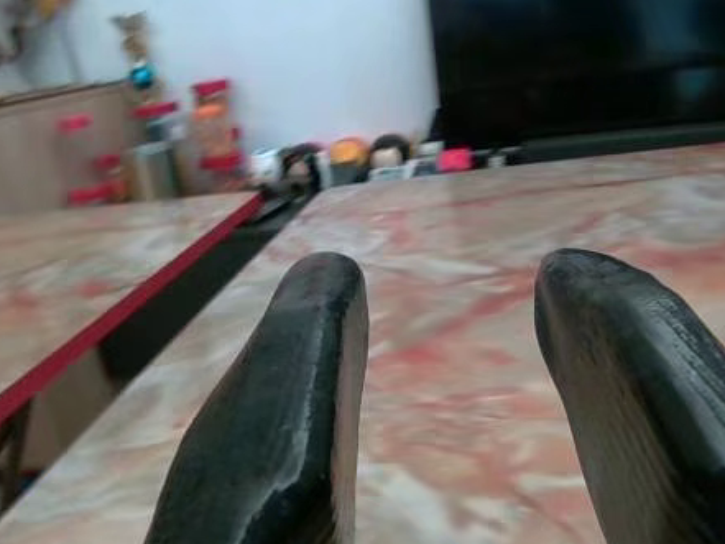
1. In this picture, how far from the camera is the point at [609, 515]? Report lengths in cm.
about 8.0 cm
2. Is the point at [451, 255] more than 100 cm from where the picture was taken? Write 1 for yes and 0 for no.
0
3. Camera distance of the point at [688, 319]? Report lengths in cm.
about 7.2 cm
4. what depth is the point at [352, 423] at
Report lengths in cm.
about 7.5 cm
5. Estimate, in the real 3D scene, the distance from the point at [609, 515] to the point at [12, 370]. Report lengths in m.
about 0.559 m
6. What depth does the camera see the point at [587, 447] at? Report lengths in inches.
about 3.4 in
